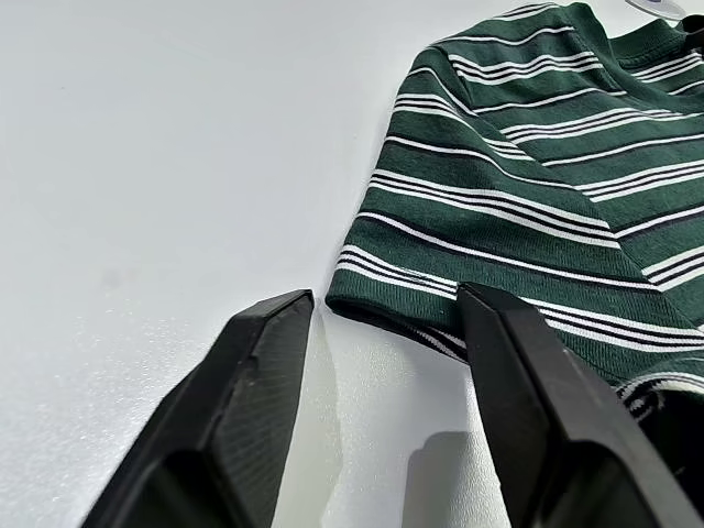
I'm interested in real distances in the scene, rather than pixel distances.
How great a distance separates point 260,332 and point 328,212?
78 millimetres

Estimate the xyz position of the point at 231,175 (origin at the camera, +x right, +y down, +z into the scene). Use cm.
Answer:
(-5.3, -4.3, 13.4)

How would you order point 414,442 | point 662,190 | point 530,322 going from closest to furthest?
1. point 530,322
2. point 414,442
3. point 662,190

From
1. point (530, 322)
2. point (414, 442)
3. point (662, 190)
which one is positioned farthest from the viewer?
point (662, 190)

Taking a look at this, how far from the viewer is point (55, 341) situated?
3.87 inches

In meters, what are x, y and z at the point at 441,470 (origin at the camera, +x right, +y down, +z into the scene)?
(0.022, 0.052, 0.093)

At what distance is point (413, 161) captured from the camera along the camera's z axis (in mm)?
135

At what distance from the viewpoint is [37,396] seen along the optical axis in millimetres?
91

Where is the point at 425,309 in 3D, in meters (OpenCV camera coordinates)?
(0.019, 0.008, 0.101)

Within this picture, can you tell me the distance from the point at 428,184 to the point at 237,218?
0.244ft

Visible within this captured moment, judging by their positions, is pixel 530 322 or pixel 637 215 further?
pixel 637 215

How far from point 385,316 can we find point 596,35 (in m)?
0.233

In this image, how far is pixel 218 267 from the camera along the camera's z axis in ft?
0.377

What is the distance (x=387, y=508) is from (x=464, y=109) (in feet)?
0.539

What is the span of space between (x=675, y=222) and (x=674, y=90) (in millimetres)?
132

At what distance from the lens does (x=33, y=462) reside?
0.083 metres

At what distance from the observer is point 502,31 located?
0.193 m

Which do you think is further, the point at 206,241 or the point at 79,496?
the point at 206,241

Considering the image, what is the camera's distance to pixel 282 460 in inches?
2.88

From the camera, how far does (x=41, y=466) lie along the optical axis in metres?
0.083

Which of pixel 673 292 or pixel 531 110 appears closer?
pixel 673 292

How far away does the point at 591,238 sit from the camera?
115 millimetres
